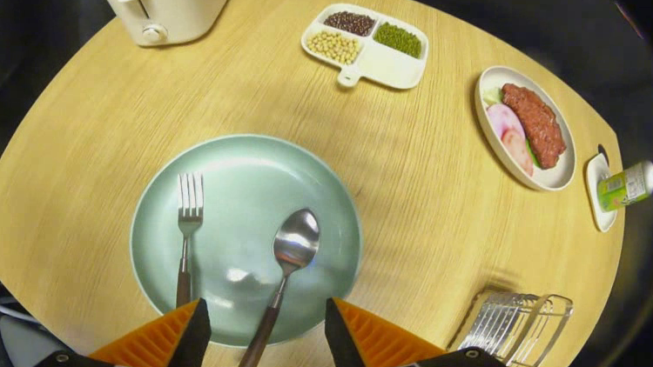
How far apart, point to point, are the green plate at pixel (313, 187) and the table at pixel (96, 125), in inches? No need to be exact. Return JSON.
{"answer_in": 12}
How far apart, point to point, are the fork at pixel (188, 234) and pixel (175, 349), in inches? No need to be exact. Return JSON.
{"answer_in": 7}
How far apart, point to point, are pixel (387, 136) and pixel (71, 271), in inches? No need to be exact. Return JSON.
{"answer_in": 17}
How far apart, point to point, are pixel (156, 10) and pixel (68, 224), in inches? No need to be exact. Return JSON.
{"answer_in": 14}
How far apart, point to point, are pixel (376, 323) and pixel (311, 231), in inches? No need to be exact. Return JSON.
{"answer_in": 6}
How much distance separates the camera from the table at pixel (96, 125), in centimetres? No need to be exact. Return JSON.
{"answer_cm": 29}
